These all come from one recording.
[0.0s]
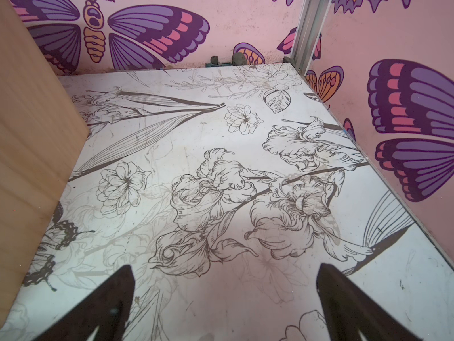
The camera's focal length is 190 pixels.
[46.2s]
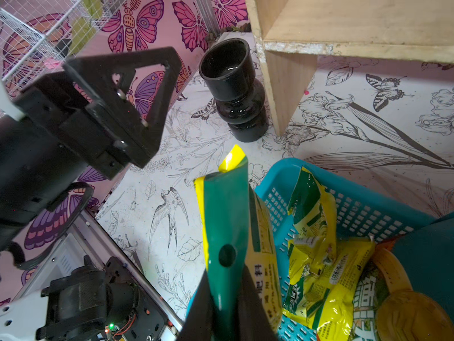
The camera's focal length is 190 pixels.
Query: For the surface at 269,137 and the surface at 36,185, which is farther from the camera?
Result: the surface at 269,137
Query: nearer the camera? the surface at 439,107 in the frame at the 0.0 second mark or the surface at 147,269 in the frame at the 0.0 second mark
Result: the surface at 147,269 in the frame at the 0.0 second mark
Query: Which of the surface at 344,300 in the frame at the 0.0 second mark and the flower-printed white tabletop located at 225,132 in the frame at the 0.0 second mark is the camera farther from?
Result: the flower-printed white tabletop located at 225,132 in the frame at the 0.0 second mark
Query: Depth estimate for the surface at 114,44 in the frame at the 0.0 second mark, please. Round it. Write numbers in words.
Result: fourteen inches
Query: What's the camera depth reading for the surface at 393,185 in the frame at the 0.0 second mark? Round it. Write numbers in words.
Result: eleven inches
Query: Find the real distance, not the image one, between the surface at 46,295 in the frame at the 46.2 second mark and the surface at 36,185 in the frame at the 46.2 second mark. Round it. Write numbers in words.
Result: nine inches
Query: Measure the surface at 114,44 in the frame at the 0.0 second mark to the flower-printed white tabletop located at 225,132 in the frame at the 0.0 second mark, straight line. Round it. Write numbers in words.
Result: eleven inches
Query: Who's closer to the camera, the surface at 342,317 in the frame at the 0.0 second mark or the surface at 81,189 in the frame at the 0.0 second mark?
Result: the surface at 342,317 in the frame at the 0.0 second mark
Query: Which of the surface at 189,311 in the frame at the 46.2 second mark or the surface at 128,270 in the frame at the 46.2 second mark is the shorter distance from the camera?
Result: the surface at 189,311 in the frame at the 46.2 second mark
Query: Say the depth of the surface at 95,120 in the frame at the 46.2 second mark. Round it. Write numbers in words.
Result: five inches
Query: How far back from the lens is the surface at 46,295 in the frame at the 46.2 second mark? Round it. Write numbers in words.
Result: ten inches
